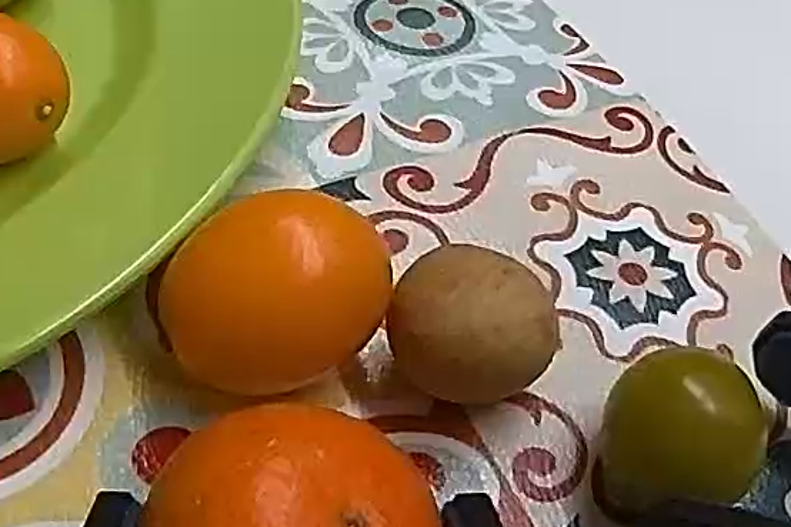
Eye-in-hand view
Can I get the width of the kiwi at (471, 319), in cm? About 2.8 cm, judging by the image.
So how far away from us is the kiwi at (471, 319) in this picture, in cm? Roughly 13.4 cm.
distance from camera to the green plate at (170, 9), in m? The green plate at (170, 9) sits about 0.196 m away.
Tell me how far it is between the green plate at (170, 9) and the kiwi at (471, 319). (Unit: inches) The distance is about 4.3 in.
